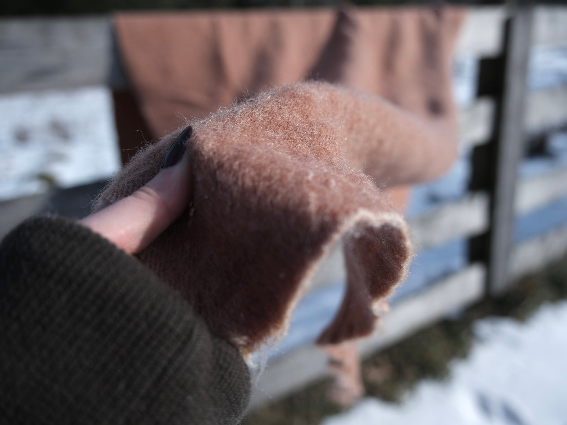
From this vantage point, how far off is the weathered wood plank at (509,145)? 1.95 m
The spot at pixel (11,323) — depth? 0.48 m
Which sits further from the lens, the spot at pixel (26,235) or the spot at pixel (519,54)? the spot at pixel (519,54)
Distance, the spot at pixel (11,323) to the weathered wood plank at (509,145)? 1.85 m
What's the depth of the spot at pixel (429,297) in this frame? 2.03 m
